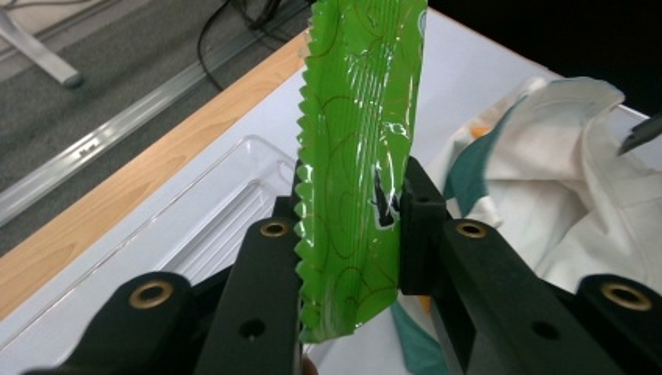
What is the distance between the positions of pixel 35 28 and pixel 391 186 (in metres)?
1.782

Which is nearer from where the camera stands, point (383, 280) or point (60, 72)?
point (383, 280)

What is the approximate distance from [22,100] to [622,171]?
1.578m

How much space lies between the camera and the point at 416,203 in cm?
8.1

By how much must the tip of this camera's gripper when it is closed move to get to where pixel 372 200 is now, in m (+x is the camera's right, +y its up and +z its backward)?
(0.005, -0.008, 0.026)

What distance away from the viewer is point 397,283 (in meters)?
0.089

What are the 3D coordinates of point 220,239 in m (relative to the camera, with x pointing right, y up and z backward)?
(-0.111, -0.052, -0.341)

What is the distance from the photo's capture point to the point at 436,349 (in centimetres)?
29.6

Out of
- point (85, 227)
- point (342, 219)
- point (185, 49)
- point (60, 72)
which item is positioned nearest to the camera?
point (342, 219)

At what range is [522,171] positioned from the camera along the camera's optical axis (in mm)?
395

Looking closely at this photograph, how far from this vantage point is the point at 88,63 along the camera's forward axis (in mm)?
1253

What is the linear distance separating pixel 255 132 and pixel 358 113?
351 millimetres

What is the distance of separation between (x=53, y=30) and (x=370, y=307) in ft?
5.761

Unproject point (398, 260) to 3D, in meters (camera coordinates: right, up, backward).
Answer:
(0.018, -0.019, -0.088)

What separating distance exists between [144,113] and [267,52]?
0.545 meters

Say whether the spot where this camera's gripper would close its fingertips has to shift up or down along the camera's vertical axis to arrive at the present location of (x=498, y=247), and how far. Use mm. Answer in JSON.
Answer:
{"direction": "down", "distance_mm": 18}

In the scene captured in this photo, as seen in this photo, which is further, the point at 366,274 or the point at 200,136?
the point at 200,136

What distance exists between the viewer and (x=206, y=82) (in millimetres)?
1291

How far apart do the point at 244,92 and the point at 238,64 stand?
99.4cm

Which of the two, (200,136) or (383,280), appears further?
(200,136)

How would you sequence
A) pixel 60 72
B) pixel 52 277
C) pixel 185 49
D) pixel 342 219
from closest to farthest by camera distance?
pixel 342 219, pixel 52 277, pixel 60 72, pixel 185 49

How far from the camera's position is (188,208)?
0.352 m

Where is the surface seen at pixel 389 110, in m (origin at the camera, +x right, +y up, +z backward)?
(0.014, 0.019, -0.083)

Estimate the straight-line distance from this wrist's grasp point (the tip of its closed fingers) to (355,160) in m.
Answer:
0.030

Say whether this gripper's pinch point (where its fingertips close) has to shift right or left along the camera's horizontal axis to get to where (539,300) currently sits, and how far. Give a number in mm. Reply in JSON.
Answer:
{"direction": "right", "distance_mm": 31}

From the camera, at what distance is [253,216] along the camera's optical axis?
1.173 ft

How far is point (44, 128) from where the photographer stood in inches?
43.19
